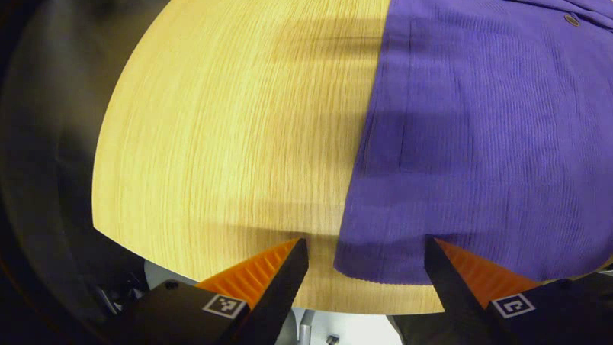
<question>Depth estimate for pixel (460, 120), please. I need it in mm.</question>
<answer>146 mm</answer>
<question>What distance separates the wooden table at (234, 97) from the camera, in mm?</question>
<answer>209 mm</answer>
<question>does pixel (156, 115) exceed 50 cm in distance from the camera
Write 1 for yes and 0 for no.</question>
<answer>0</answer>
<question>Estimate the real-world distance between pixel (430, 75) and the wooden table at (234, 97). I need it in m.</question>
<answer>0.171 m</answer>
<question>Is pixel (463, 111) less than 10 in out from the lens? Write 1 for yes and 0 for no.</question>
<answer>1</answer>
